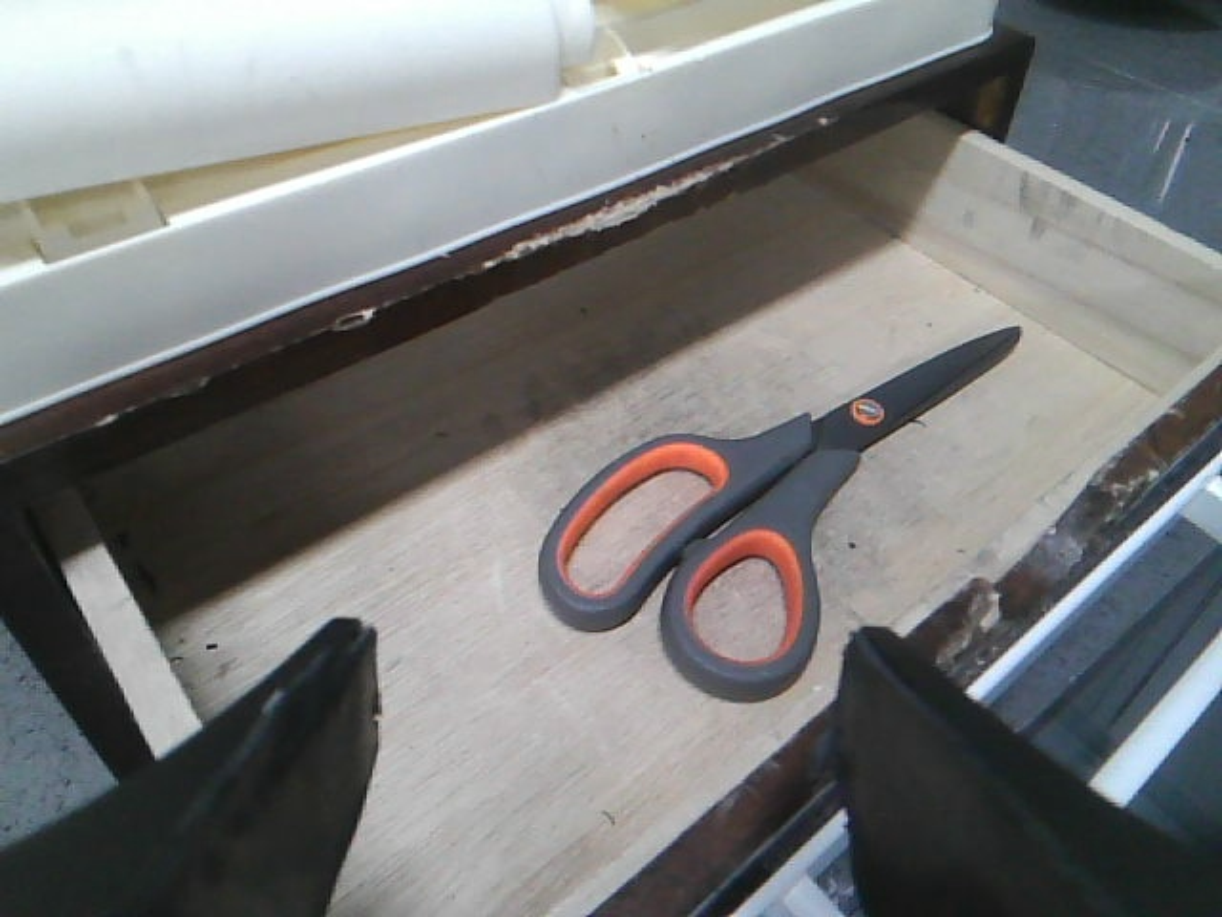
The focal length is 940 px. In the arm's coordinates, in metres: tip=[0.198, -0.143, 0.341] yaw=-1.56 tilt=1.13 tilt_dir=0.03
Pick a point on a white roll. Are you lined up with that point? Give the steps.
White roll: pixel (121, 86)
Where the gripper would land if lowered straight down: (606, 835)
Gap right in the picture ≈ -0.082 m
Gap up in the picture ≈ 0.092 m
Picture right, in the arm's axes = (cos(yaw), sin(yaw)) = (cos(-1.56), sin(-1.56)) = (0.011, -1.000)
Picture up, in the arm's axes = (-sin(yaw), cos(yaw)) = (1.000, 0.011)
Move = gap right * picture right + gap up * picture up = -0.082 * (0.011, -1.000) + 0.092 * (1.000, 0.011) = (0.091, 0.083) m
Target = tip + move = (0.198, -0.143) + (0.091, 0.083) = (0.289, -0.060) m
Distance to move = sqrt(0.091^2 + 0.083^2) = 0.123 m
Lined up (within 0.02 m)? 0.123 >= 0.02, so no
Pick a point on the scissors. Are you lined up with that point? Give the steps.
Scissors: pixel (774, 478)
Where the gripper would land if lowered straight down: (606, 835)
Gap right in the picture ≈ 0.049 m
Gap up in the picture ≈ 0.127 m
Picture right, in the arm's axes = (cos(yaw), sin(yaw)) = (cos(-1.56), sin(-1.56)) = (0.011, -1.000)
Picture up, in the arm's axes = (-sin(yaw), cos(yaw)) = (1.000, 0.011)
Move = gap right * picture right + gap up * picture up = 0.049 * (0.011, -1.000) + 0.127 * (1.000, 0.011) = (0.128, -0.048) m
Target = tip + move = (0.198, -0.143) + (0.128, -0.048) = (0.326, -0.191) m
Distance to move = sqrt(0.128^2 + (-0.048)^2) = 0.137 m
Lined up (within 0.02 m)? 0.137 >= 0.02, so no
